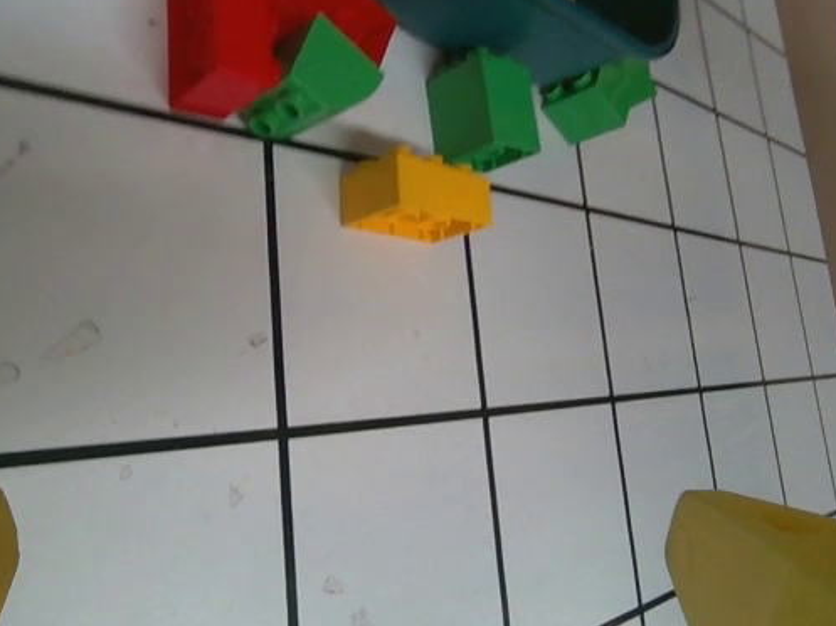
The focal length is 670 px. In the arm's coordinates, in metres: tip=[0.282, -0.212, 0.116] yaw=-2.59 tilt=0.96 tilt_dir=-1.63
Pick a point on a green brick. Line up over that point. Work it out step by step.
Green brick: at (481, 115)
Going straight down, the gripper lands at: (83, 494)
Offset right in the picture ≈ 0.132 m
Offset up in the picture ≈ 0.143 m
Picture right, in the arm's axes = (cos(yaw), sin(yaw)) = (cos(-2.59), sin(-2.59)) = (-0.852, -0.524)
Picture up, in the arm's axes = (-sin(yaw), cos(yaw)) = (0.524, -0.852)
Move = offset right × picture right + offset up × picture up = 0.132 × (-0.852, -0.524) + 0.143 × (0.524, -0.852) = (-0.038, -0.191) m
Goal = tip + move = (0.282, -0.212) + (-0.038, -0.191) = (0.244, -0.403) m
Distance to move = √((-0.038)² + (-0.191)²) = 0.195 m
Lined up before the move (within 0.02 m)? 0.195 ≥ 0.02, so no
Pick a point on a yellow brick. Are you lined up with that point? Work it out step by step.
Yellow brick: at (407, 196)
Going straight down, the gripper lands at: (83, 494)
Offset right in the picture ≈ 0.088 m
Offset up in the picture ≈ 0.096 m
Picture right, in the arm's axes = (cos(yaw), sin(yaw)) = (cos(-2.59), sin(-2.59)) = (-0.852, -0.524)
Picture up, in the arm's axes = (-sin(yaw), cos(yaw)) = (0.524, -0.852)
Move = offset right × picture right + offset up × picture up = 0.088 × (-0.852, -0.524) + 0.096 × (0.524, -0.852) = (-0.025, -0.128) m
Goal = tip + move = (0.282, -0.212) + (-0.025, -0.128) = (0.257, -0.340) m
Distance to move = √((-0.025)² + (-0.128)²) = 0.130 m
Lined up (within 0.02 m)? 0.130 ≥ 0.02, so no
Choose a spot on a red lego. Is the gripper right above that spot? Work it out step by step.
Red lego: at (221, 22)
Going straight down, the gripper lands at: (83, 494)
Offset right in the picture ≈ 0.014 m
Offset up in the picture ≈ 0.130 m
Picture right, in the arm's axes = (cos(yaw), sin(yaw)) = (cos(-2.59), sin(-2.59)) = (-0.852, -0.524)
Picture up, in the arm's axes = (-sin(yaw), cos(yaw)) = (0.524, -0.852)
Move = offset right × picture right + offset up × picture up = 0.014 × (-0.852, -0.524) + 0.130 × (0.524, -0.852) = (0.056, -0.118) m
Goal = tip + move = (0.282, -0.212) + (0.056, -0.118) = (0.338, -0.330) m
Distance to move = √(0.056² + (-0.118)²) = 0.131 m
Lined up (within 0.02 m)? 0.131 ≥ 0.02, so no
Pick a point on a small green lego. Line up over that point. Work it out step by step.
Small green lego: at (587, 106)
Going straight down, the gripper lands at: (83, 494)
Offset right in the picture ≈ 0.220 m
Offset up in the picture ≈ 0.180 m
Picture right, in the arm's axes = (cos(yaw), sin(yaw)) = (cos(-2.59), sin(-2.59)) = (-0.852, -0.524)
Picture up, in the arm's axes = (-sin(yaw), cos(yaw)) = (0.524, -0.852)
Move = offset right × picture right + offset up × picture up = 0.220 × (-0.852, -0.524) + 0.180 × (0.524, -0.852) = (-0.093, -0.269) m
Goal = tip + move = (0.282, -0.212) + (-0.093, -0.269) = (0.189, -0.481) m
Distance to move = √((-0.093)² + (-0.269)²) = 0.285 m
Lined up before the move (within 0.02 m)? 0.285 ≥ 0.02, so no
